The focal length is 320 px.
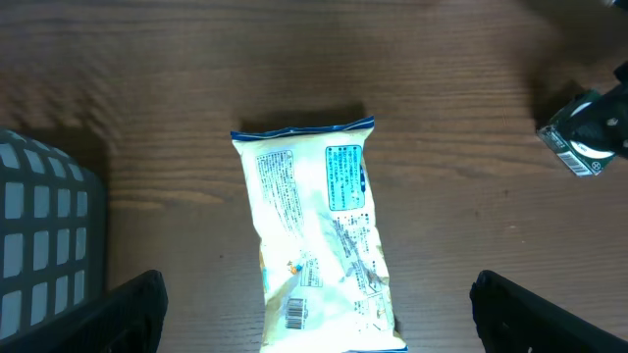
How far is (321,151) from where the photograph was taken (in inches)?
11.36

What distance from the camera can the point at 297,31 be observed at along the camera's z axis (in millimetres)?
341

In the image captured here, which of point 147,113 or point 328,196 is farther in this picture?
point 147,113

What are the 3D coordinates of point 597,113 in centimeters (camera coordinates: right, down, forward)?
(21.6, -4.9, 24.3)

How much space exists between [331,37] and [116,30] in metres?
0.233

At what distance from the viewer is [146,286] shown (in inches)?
3.37

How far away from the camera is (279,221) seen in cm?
28.2

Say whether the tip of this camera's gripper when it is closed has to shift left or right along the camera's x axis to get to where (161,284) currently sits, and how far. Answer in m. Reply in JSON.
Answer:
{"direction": "left", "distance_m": 0.045}

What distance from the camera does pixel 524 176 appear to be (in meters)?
0.324

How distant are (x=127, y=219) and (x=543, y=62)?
465 millimetres

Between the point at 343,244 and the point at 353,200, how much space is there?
0.133 feet

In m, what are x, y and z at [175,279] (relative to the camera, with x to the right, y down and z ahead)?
(-0.140, 0.102, 0.314)

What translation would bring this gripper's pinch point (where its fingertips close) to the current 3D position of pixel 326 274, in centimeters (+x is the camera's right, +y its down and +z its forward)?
(0.9, 5.0, 18.0)

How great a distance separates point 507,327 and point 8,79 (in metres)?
0.477

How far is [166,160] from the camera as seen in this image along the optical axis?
32.7 cm

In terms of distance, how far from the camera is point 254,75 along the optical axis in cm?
33.6

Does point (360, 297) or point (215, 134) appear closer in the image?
point (360, 297)

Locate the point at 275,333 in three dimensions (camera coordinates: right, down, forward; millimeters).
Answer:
(-35, 134, 271)

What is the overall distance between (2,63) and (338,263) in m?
0.410

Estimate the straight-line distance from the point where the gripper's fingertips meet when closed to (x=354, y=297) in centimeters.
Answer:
18.9

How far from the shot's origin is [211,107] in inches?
13.09

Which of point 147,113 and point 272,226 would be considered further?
point 147,113

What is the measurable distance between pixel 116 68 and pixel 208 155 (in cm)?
14.0

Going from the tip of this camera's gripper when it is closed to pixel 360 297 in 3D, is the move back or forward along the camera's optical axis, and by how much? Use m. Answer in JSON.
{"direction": "forward", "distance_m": 0.173}

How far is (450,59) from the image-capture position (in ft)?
1.109
